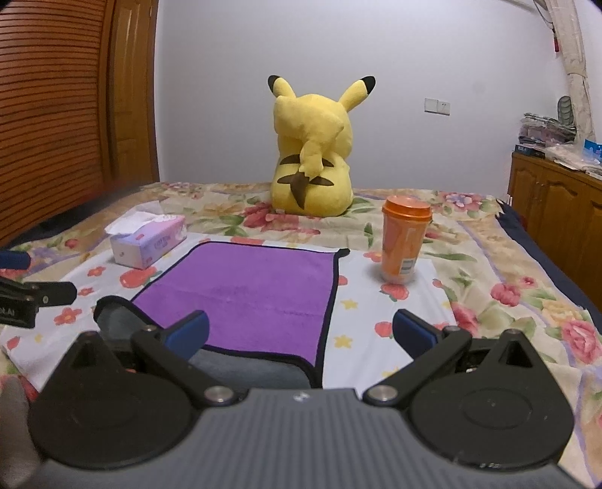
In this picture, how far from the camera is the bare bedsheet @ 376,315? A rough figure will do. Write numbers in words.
Thirty-seven centimetres
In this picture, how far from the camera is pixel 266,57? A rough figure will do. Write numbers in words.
One hundred forty-five centimetres
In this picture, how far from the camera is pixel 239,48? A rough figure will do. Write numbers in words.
One hundred forty-four centimetres
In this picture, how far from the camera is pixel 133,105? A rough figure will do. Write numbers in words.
One hundred forty-four centimetres
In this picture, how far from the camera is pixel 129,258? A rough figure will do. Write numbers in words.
Forty-five centimetres
